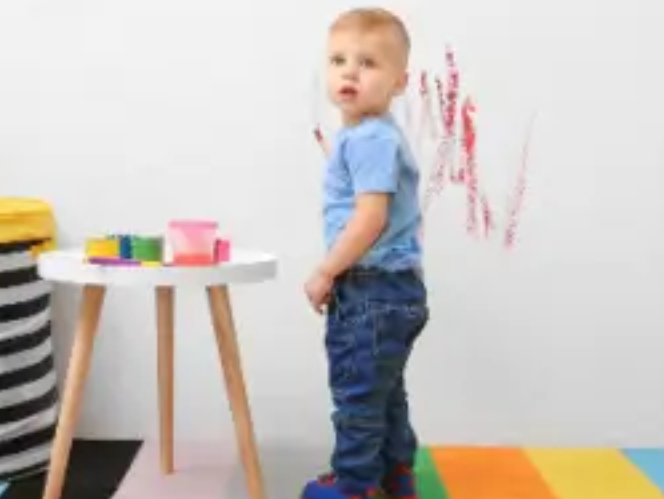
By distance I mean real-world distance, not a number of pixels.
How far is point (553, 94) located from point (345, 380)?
886 mm

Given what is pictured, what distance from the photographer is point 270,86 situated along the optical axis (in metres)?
2.54

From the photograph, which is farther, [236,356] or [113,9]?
[113,9]

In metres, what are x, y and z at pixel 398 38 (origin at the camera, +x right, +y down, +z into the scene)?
(0.12, -0.37, 2.05)

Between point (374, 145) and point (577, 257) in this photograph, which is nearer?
point (374, 145)

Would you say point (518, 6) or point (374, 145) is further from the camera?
point (518, 6)

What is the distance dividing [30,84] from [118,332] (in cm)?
58

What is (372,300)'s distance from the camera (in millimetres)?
2039

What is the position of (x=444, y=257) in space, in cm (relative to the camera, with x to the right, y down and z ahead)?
(25, 2, 256)

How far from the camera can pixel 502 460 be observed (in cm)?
245

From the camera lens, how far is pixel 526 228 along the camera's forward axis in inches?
101

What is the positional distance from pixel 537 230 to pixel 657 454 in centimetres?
55

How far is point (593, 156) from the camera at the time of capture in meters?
2.55

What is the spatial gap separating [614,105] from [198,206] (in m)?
0.95

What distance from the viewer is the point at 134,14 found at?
253 centimetres

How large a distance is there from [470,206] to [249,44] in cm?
60

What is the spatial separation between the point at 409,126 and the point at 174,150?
1.71 ft

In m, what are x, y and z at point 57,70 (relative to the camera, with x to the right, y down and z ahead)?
(-0.61, -0.39, 2.54)

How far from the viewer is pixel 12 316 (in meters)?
2.27

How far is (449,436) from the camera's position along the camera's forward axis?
258cm

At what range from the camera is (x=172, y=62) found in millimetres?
2540
